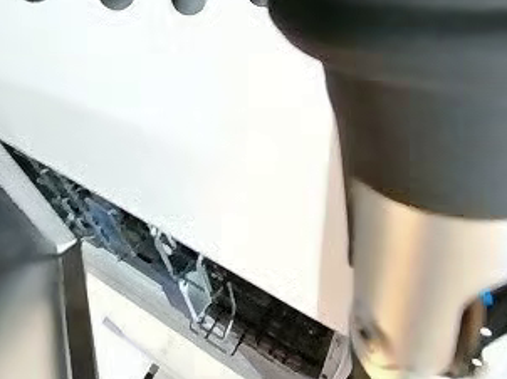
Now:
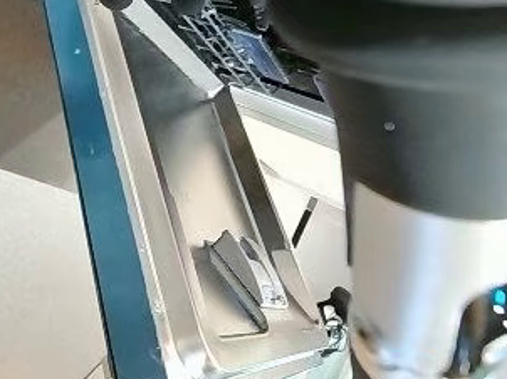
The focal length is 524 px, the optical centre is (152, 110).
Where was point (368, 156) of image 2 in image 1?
on the gripper
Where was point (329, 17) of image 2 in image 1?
on the gripper
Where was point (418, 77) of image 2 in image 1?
on the gripper
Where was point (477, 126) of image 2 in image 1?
on the gripper
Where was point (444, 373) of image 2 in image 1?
on the gripper
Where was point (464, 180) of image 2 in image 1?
on the gripper
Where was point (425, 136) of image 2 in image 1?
on the gripper
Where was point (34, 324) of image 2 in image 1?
out of view
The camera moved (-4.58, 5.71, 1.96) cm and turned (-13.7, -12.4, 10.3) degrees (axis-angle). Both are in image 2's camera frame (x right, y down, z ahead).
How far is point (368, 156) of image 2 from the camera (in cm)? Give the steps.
In image 1: it moves with the camera, so can't triangulate
Depth ~ 8.2 cm
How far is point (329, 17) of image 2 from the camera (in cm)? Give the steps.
In image 1: it moves with the camera, so can't triangulate
Depth ~ 7.0 cm
